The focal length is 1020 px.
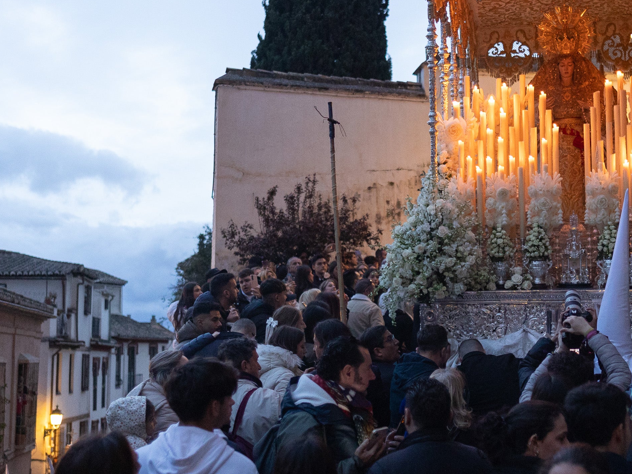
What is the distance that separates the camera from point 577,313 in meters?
6.40

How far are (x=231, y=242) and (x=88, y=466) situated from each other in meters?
18.1

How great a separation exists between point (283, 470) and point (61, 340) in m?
26.8

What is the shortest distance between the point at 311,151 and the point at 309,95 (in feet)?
3.99

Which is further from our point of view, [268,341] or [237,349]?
[268,341]

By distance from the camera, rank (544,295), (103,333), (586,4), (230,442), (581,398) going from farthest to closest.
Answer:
(103,333) > (586,4) > (544,295) > (230,442) > (581,398)

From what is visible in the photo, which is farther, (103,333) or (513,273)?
(103,333)

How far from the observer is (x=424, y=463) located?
369cm

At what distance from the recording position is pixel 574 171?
10.5 meters

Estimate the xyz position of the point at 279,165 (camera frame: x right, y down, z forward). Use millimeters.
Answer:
(-765, -1517, 21693)

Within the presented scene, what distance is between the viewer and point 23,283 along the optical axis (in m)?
32.4

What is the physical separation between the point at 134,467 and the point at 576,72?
27.3ft

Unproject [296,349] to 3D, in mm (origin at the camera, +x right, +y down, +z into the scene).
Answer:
(-109, 647, 5905)

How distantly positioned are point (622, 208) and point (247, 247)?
12956 mm

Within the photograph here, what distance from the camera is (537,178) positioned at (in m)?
9.66

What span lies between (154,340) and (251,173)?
25735 mm

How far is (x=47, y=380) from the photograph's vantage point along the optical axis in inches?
1139

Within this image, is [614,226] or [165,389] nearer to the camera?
[165,389]

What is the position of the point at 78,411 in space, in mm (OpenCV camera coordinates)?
(-7763, 5722, 34101)

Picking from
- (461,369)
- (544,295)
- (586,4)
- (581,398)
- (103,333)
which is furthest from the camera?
(103,333)

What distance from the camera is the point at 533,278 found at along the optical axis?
9.22 metres

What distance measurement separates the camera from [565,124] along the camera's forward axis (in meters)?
10.5

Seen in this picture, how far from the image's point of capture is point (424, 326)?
717cm
